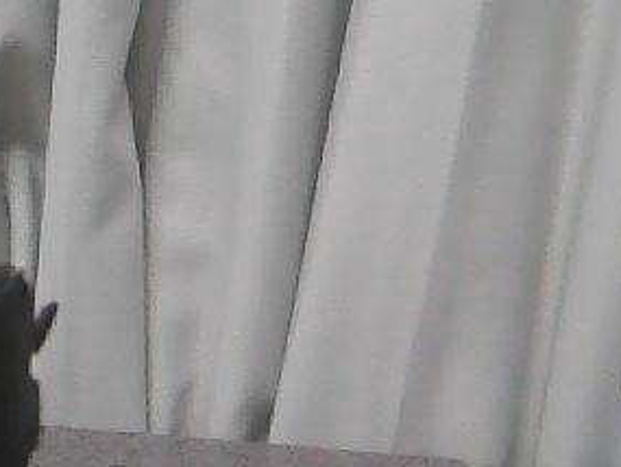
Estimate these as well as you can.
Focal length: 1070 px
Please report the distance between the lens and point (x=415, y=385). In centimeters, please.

71.0

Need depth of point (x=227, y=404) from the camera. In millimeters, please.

718

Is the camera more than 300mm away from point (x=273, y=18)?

Yes.

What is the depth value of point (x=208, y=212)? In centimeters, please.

68.9

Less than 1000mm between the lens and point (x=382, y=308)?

Yes.

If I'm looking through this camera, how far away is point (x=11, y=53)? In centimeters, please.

63.7

